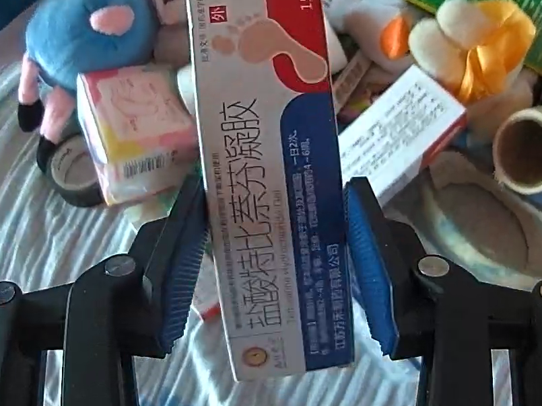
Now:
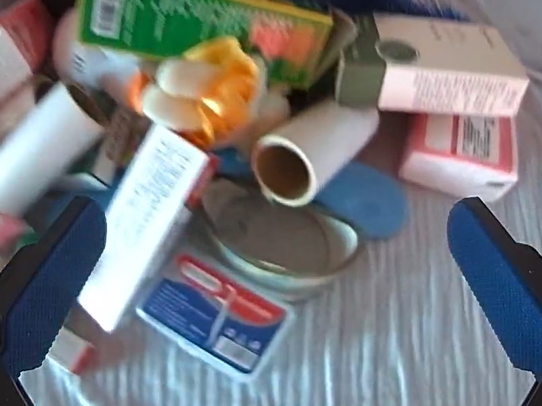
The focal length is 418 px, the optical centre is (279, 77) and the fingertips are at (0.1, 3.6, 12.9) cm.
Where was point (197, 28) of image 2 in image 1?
out of view
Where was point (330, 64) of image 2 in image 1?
out of view
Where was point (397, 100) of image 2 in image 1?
out of view
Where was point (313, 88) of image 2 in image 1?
out of view
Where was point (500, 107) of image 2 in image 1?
out of view
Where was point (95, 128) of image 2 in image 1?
[337, 56]
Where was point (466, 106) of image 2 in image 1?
out of view
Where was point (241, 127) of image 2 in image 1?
[490, 98]
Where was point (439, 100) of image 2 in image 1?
out of view
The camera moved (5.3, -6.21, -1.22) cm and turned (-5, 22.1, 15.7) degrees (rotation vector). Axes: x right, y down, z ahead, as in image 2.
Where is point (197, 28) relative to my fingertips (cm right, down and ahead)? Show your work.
In image 1: out of view, so can't triangulate
Depth by eye ≈ 25.1 cm
Right of the camera = (x - centre x) · depth / focal length = (197 - 279) · 25.1 / 418 = -4.9 cm
Down from the camera = (y - centre y) · depth / focal length = (28 - 77) · 25.1 / 418 = -2.9 cm
Offset = (right, down, depth) - fingertips = (-4.9, -2.9, 25.1) - (0.1, 3.6, 12.9) = (-5.0, -6.5, 12.2) cm
Between the fingers? no
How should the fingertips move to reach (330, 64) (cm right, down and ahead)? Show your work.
In image 1: out of view, so can't triangulate
Depth by eye ≈ 28.2 cm
Right of the camera = (x - centre x) · depth / focal length = (330 - 279) · 28.2 / 418 = 3.4 cm
Down from the camera = (y - centre y) · depth / focal length = (64 - 77) · 28.2 / 418 = -0.9 cm
Offset = (right, down, depth) - fingertips = (3.4, -0.9, 28.2) - (0.1, 3.6, 12.9) = (3.3, -4.5, 15.3) cm
Between the fingers? no
